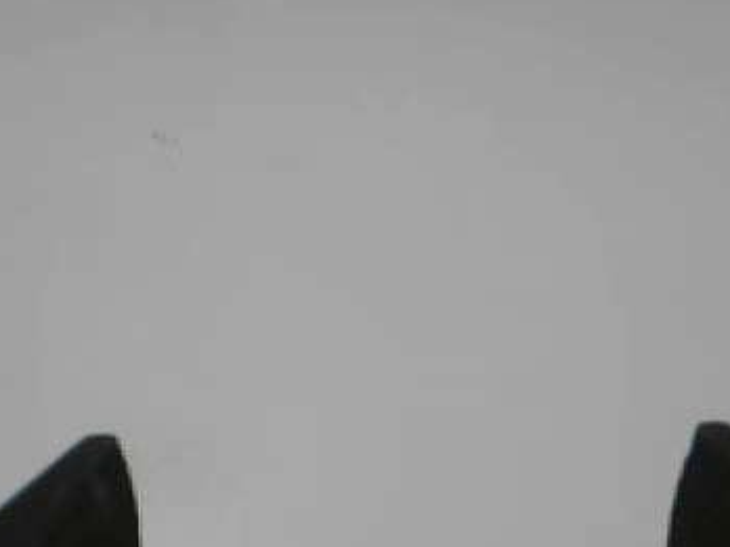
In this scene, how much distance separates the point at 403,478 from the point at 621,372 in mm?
91

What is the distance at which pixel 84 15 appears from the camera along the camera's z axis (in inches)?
19.98

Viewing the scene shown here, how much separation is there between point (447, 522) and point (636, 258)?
139 millimetres

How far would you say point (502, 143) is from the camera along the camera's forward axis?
44.9 cm

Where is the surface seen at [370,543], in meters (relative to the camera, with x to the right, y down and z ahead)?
(0.002, 0.088, 0.331)

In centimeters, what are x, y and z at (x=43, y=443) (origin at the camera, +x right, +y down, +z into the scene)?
(-10.9, 5.8, 35.8)

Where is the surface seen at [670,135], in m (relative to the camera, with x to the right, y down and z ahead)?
(0.135, -0.061, 0.451)

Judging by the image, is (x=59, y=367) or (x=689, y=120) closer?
(x=59, y=367)

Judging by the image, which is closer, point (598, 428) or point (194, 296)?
point (598, 428)

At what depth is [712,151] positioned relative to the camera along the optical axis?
1.455ft

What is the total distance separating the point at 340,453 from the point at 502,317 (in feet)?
0.274

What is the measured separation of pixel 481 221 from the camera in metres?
0.420

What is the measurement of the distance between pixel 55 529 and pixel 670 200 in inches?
14.50

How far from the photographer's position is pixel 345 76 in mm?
478

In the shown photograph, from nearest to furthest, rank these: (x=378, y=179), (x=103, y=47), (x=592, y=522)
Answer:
(x=592, y=522)
(x=378, y=179)
(x=103, y=47)

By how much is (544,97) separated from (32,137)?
0.739 ft

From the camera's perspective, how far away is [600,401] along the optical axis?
1.194 feet

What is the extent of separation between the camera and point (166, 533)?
0.336 metres

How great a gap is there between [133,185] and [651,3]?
0.269 meters

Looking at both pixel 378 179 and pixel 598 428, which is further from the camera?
pixel 378 179

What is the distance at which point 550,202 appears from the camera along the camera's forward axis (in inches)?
16.77

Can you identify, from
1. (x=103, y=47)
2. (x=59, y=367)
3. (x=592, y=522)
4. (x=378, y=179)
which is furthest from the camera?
(x=103, y=47)

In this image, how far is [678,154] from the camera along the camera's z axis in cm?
44.3
